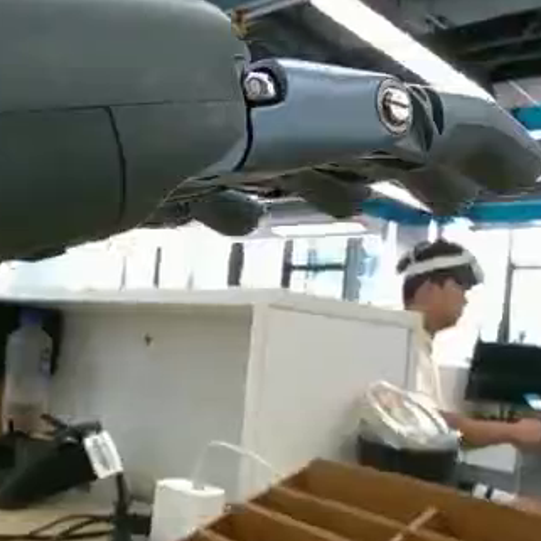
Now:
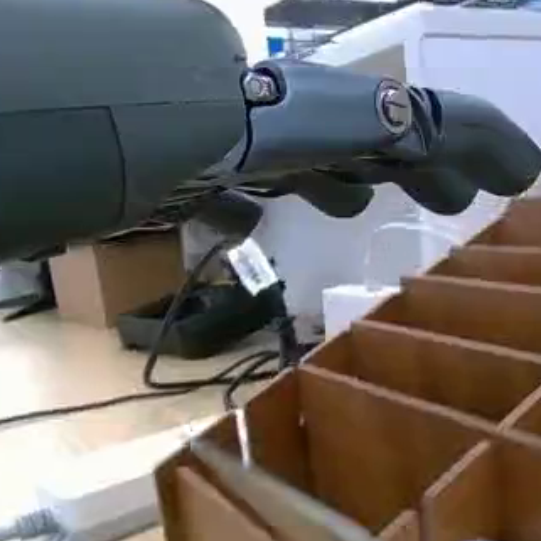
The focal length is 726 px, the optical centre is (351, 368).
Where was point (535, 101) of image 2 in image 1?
[341, 361]
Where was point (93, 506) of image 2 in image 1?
out of view
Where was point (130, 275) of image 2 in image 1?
out of view
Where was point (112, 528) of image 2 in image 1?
out of view
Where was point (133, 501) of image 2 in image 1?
out of view
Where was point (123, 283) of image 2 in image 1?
out of view
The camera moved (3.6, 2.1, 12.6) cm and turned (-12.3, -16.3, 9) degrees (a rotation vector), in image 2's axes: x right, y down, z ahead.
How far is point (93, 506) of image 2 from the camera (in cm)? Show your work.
Same point in image 1: out of view, so can't triangulate
Depth ≈ 33.1 cm
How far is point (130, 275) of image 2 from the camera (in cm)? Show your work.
Same point in image 1: out of view, so can't triangulate
Depth ≈ 97.2 cm
